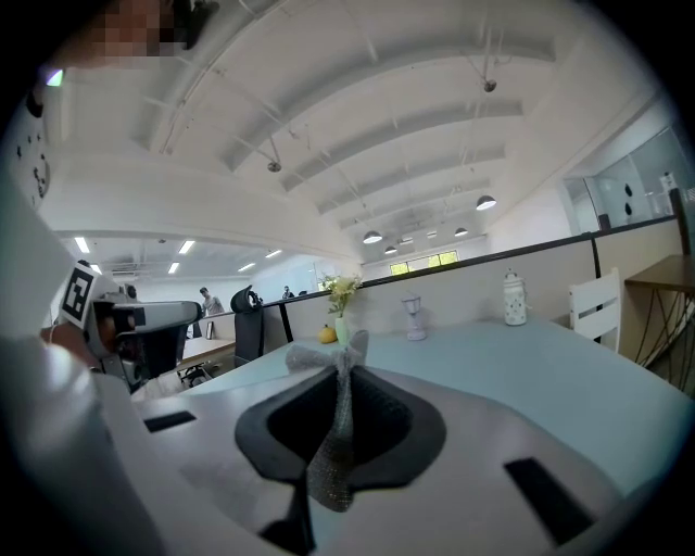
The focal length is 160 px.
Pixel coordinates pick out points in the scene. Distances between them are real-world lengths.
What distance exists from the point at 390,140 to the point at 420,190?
236.6cm

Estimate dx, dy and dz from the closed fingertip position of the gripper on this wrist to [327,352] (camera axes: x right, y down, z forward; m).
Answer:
(-0.076, 0.235, 0.546)

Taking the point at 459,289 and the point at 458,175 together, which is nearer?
the point at 459,289

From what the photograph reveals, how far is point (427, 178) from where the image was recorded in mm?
3763

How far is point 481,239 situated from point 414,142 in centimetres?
379.3

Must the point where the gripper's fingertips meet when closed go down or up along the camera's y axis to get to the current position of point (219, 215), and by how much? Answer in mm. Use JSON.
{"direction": "up", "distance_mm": 1113}

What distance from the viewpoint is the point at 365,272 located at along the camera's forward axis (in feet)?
20.730

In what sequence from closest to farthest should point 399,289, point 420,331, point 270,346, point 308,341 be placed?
point 420,331 → point 399,289 → point 308,341 → point 270,346

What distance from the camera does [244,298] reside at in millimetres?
912

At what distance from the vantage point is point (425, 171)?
137.20 inches

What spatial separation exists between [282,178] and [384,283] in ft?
12.092

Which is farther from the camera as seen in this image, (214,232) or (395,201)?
(395,201)

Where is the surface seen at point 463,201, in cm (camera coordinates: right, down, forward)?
(384.1, -272.9, 442.6)

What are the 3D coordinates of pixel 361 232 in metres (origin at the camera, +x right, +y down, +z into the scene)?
(0.529, -1.944, 6.095)

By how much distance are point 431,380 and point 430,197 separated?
558.1 centimetres

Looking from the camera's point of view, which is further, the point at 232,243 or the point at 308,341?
the point at 232,243

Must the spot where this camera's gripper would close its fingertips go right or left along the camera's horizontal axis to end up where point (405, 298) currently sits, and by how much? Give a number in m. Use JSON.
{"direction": "right", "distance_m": 0.225}

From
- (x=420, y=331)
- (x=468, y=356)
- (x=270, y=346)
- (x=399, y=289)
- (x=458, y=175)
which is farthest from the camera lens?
(x=458, y=175)

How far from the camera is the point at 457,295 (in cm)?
60.8

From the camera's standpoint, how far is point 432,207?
493.0 cm

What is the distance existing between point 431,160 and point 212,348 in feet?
17.370

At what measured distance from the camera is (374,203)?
4821mm

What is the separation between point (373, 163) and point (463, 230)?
3.664 meters

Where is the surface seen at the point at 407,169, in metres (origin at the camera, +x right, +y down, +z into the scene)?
(1.554, -2.924, 3.569)

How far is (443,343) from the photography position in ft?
1.587

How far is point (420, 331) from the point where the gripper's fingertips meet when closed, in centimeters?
57.5

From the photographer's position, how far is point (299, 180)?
3.310 metres
